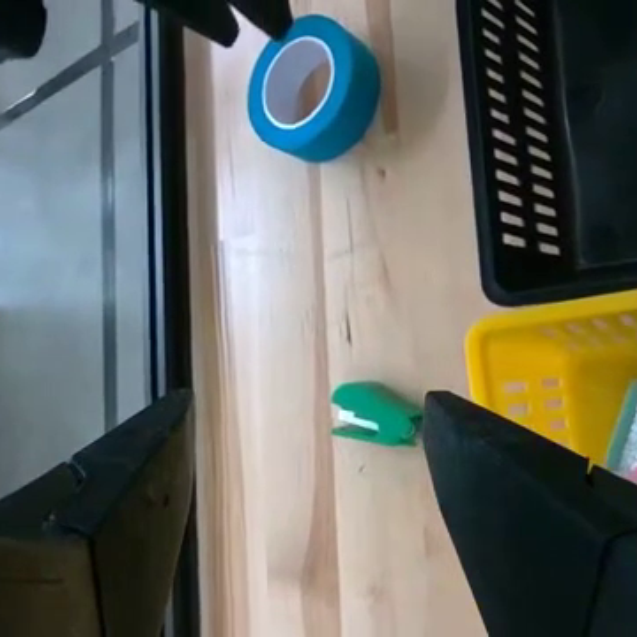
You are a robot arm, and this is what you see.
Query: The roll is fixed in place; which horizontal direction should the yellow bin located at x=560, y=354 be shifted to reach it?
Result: Left
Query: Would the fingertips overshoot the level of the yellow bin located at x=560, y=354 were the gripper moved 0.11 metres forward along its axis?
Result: Yes
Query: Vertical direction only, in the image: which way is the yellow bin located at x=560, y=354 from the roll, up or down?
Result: Down
